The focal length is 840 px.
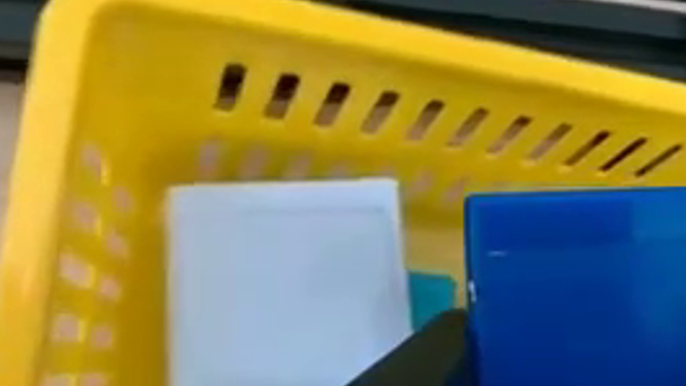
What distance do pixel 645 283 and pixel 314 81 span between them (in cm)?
5.4

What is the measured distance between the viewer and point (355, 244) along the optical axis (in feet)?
0.391

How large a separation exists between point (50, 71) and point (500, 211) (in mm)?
52

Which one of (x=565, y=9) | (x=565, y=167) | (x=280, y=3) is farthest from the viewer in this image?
(x=565, y=9)

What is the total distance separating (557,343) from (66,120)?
0.198 feet

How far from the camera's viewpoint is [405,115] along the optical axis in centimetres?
12.7

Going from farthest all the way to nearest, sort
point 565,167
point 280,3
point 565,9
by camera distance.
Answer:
point 565,9
point 565,167
point 280,3

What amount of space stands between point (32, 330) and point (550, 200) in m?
0.057

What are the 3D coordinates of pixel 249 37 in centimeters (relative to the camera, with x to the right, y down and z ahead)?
(-1.1, -1.9, 11.2)

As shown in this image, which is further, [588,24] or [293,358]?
[588,24]

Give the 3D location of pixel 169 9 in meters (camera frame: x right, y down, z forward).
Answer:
(-0.020, -0.022, 0.107)

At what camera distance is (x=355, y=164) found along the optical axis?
0.141 meters

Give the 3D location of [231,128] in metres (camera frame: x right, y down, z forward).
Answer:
(-0.015, -0.009, 0.130)

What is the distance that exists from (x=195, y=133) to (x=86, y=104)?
2.3 centimetres

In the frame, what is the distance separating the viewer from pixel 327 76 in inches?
4.68

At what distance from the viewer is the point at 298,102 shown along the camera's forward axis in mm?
125

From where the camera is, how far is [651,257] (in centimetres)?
9.1

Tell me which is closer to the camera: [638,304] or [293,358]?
[638,304]

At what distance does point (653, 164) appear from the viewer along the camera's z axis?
138 millimetres

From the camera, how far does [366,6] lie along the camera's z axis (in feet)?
0.517

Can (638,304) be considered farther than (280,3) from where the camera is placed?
No

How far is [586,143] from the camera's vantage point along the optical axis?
0.437 ft
